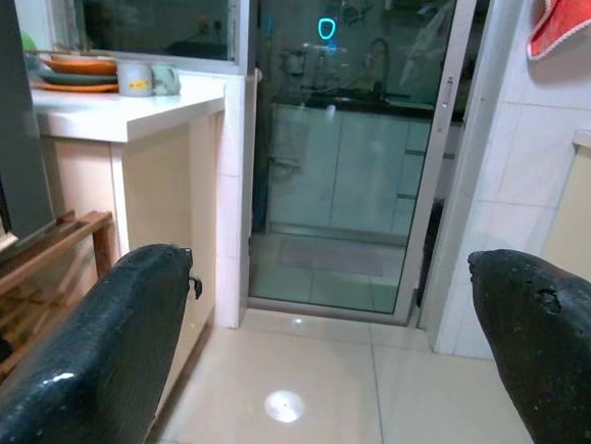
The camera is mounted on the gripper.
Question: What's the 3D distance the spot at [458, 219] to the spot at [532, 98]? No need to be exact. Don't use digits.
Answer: Thirty-six centimetres

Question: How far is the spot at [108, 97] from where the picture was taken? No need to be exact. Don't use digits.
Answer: Eighty-nine centimetres

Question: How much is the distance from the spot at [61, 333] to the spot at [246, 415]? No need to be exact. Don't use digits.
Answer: One hundred ten centimetres

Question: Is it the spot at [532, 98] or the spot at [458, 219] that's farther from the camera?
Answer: The spot at [458, 219]

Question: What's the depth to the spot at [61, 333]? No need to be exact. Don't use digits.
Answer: Six centimetres

